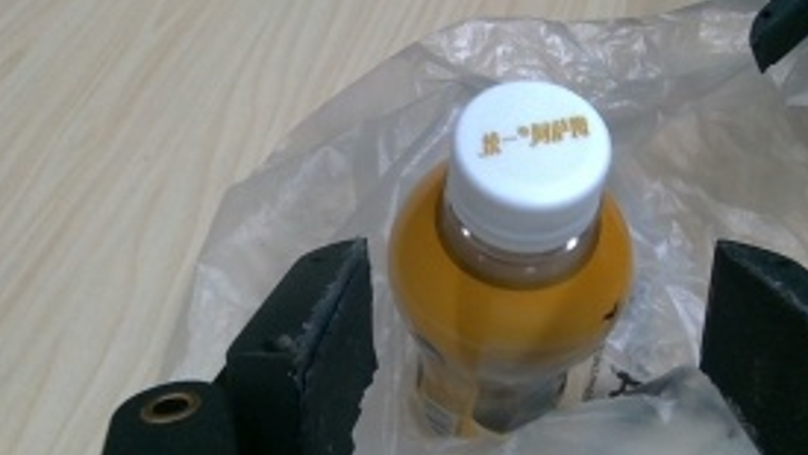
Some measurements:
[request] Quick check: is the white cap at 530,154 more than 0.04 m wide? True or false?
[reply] False
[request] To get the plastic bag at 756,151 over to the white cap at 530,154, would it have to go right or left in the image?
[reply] Left
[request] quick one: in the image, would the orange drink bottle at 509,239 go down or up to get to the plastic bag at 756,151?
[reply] Up
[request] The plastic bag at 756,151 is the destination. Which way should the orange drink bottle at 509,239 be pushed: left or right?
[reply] Right
